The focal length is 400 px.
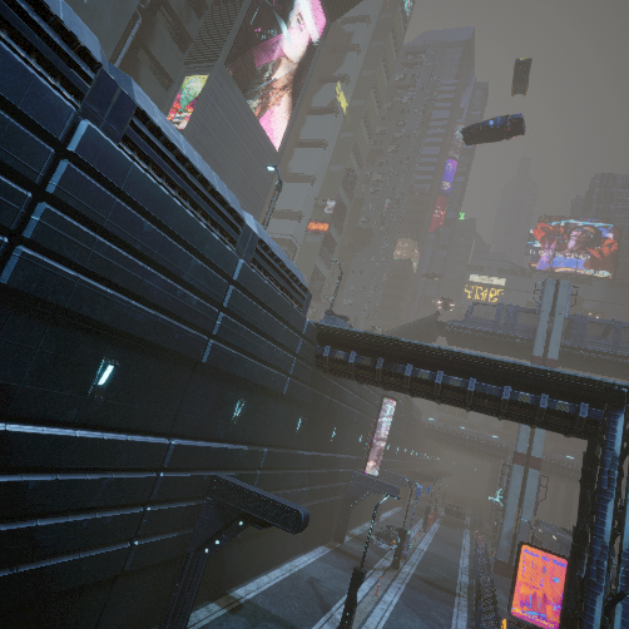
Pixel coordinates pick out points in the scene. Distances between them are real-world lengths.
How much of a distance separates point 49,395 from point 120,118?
6227 millimetres

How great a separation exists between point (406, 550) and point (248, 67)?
4883 cm

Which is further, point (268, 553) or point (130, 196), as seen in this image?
point (268, 553)

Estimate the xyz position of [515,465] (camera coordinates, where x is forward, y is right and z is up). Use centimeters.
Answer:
(3475, 1775, -1334)

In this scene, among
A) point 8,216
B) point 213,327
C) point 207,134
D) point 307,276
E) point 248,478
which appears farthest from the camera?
point 307,276

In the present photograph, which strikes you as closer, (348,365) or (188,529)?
(188,529)

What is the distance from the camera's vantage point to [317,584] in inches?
785

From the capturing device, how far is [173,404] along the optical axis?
1182cm

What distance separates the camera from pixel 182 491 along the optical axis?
1251cm

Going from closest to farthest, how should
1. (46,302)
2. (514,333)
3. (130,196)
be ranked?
(46,302), (130,196), (514,333)

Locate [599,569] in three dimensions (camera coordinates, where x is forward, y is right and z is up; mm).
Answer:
(13171, 9621, -8610)

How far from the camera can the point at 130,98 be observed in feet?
30.4

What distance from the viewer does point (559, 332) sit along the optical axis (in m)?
37.2

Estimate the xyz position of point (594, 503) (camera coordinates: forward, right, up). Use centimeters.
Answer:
(1470, 1051, -708)

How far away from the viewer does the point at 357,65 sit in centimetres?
6417

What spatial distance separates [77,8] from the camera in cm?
1945

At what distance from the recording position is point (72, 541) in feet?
30.5

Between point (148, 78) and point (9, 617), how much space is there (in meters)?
27.0

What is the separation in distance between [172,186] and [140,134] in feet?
4.90

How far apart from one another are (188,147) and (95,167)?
151 inches

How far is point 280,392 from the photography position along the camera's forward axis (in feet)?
56.7

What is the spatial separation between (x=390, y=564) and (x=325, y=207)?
44770mm
